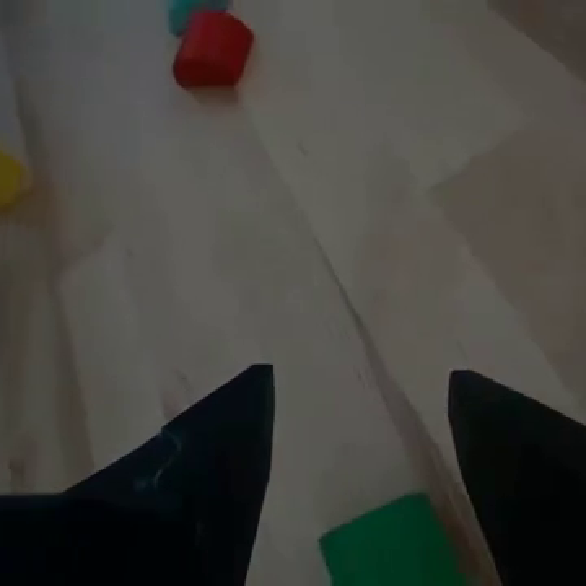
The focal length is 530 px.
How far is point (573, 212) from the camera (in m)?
0.177
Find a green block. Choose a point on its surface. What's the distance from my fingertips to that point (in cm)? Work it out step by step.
Where the fingertips would meet: at (368, 387), depth ≈ 10.9 cm
Green block: at (393, 539), depth ≈ 15.5 cm
Forward = object depth − fingertip depth = 15.5 − 10.9 = 4.6 cm
Right of the fingertips ≈ 1.2 cm
Down from the fingertips ≈ 5.2 cm
Total distance = √(forward² + right² + down²) = √(4.6² + 1.2² + 5.2²) = 7.0 cm
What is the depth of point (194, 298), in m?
0.236
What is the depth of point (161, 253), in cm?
25.5
